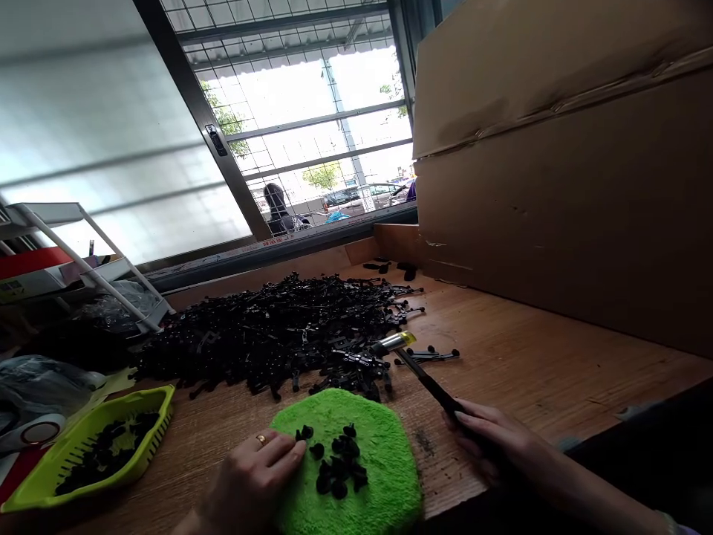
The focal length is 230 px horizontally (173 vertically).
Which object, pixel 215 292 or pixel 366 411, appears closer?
pixel 366 411

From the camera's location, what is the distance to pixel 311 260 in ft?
3.040

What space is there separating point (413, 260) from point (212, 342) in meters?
0.693

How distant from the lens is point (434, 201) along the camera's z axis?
2.161 ft

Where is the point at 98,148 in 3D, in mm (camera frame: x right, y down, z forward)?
(-832, -521, 594)

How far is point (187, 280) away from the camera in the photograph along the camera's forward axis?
76.8 centimetres

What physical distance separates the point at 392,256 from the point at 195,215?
0.797 metres

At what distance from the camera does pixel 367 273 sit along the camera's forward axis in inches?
35.76

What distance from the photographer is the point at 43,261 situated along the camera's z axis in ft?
1.347

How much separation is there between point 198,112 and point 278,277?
2.504ft

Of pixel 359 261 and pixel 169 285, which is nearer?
pixel 169 285

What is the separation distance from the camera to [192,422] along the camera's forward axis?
351 mm

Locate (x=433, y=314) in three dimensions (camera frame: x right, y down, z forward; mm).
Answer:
(164, 141, 574)

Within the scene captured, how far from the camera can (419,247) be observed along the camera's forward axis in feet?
2.629

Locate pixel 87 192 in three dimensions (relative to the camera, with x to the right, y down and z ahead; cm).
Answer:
(-88.9, -34.0, 59.9)

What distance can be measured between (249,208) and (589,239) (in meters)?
0.861

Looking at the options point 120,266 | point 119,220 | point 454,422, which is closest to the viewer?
point 454,422

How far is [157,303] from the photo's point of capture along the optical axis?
0.689m

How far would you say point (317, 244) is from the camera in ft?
3.046

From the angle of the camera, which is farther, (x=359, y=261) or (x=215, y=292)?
(x=359, y=261)

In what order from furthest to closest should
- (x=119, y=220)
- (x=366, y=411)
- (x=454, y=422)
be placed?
(x=119, y=220), (x=366, y=411), (x=454, y=422)

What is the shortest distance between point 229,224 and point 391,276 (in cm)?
65.5

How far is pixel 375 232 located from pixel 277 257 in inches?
17.42
